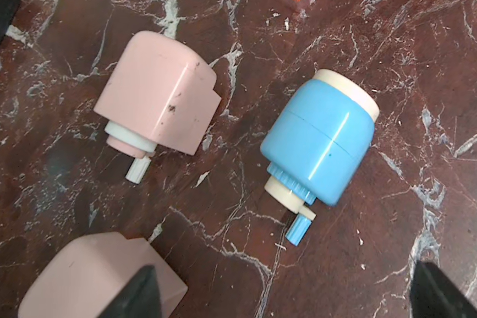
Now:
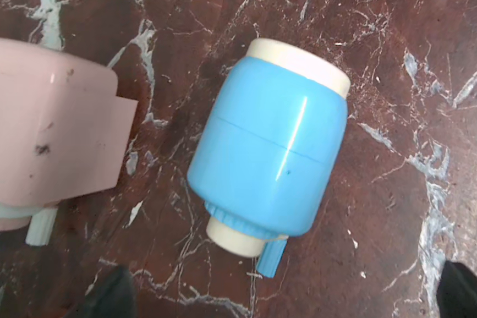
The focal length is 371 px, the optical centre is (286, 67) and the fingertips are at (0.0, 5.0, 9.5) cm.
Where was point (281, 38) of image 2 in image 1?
[338, 73]
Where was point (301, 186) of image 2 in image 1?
[336, 167]
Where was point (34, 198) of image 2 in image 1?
[159, 138]
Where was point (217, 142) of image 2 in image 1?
[286, 125]
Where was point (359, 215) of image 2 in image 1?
[368, 220]
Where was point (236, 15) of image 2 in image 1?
[303, 54]
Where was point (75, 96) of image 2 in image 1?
[195, 80]
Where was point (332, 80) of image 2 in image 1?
[369, 107]
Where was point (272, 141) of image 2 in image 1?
[322, 132]
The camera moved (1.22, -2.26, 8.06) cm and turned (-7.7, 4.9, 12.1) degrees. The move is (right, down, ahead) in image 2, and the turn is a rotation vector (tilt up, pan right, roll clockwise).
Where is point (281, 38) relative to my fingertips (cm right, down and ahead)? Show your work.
In image 1: (338, 73)
Lens distortion: small, but non-square pixels can throw off triangulation
Depth by eye: about 23.4 cm
Right of the camera = (x - centre x) * depth / focal length = (281 - 286) * 23.4 / 371 = -0.3 cm
Down from the camera = (y - centre y) * depth / focal length = (38 - 67) * 23.4 / 371 = -1.8 cm
From the fingertips = (right, down, depth) - fingertips = (-0.3, -1.8, 23.4) - (0.0, 5.0, 9.5) = (-0.3, -6.8, 13.9) cm
Between the fingers? no
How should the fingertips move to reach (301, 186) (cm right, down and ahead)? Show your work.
In image 1: (336, 167)
Lens distortion: small
With the camera's turn undone = (336, 167) rotated by (7.7, -4.9, -12.1) degrees = (317, 106)
Shift in y = 106 - 186 = -80 px
Pixels from centre = 106 - 67 = 39 px
Depth = (focal length * move down - pixels from centre * move ahead) / shift = (371 * (-2.26) - 39 * 8.06) / (-80) = (-838.46 - 314.34) / (-80) = -1152.8 / (-80) = 14.4 cm
Right of the camera: about 0.6 cm
Down from the camera: about 4.3 cm
From the fingertips = (right, down, depth) - fingertips = (0.6, 4.3, 14.4) - (0.0, 5.0, 9.5) = (0.6, -0.7, 4.9) cm
Between the fingers? no
